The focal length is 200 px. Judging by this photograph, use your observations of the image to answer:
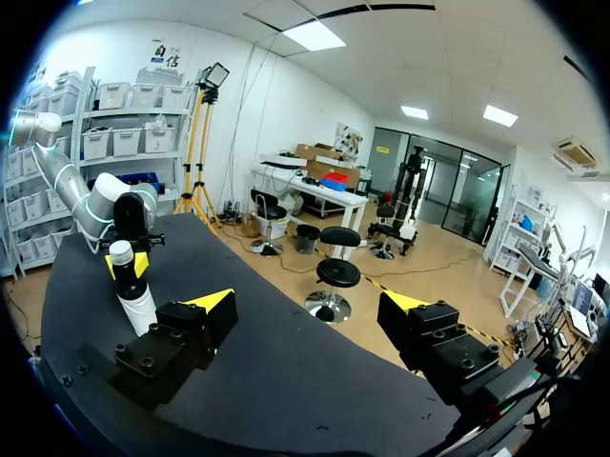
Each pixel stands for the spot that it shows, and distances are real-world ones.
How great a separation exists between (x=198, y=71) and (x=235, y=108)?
915 millimetres

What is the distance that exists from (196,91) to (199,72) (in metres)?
0.21

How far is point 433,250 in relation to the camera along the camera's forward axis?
2.86 meters

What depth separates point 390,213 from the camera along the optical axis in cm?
259.1

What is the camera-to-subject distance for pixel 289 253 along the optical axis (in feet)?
7.08

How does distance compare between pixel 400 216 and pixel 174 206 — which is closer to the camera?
pixel 174 206

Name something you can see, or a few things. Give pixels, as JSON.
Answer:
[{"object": "bottle", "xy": [134, 287]}]

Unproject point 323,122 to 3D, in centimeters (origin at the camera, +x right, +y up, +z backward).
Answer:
(26.6, 194.0, -345.2)

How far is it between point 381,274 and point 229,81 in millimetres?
2933

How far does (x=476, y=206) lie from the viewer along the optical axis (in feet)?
11.99

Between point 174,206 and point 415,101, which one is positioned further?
point 415,101

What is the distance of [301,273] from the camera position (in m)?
1.85

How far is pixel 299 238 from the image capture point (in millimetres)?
2170

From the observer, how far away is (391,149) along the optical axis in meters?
4.90

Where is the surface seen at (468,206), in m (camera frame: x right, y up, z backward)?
(3.907, 0.461, -3.794)

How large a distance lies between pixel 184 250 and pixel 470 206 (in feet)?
17.81

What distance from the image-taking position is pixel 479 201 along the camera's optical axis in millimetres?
3563

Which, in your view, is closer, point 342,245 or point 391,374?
point 391,374
